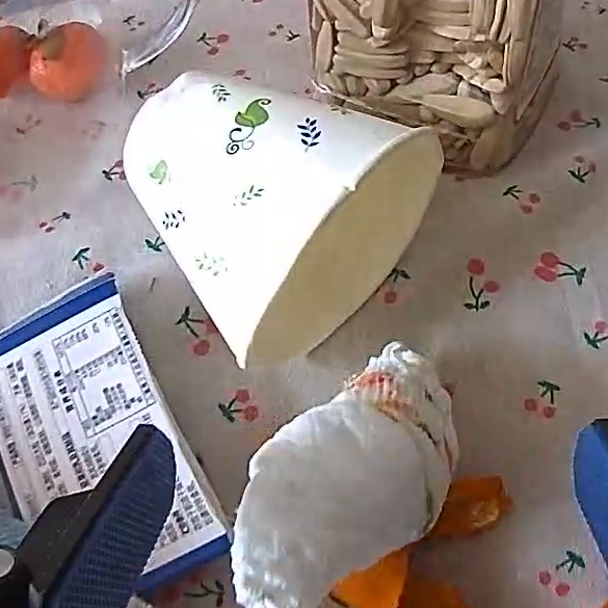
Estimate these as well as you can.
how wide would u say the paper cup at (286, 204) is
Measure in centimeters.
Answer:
8.4 centimeters.
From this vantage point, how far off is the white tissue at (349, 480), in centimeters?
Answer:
12.3 centimeters.
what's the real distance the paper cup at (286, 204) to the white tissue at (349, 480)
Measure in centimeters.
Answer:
7.4 centimeters.
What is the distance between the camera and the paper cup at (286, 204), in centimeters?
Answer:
16.4 centimeters.
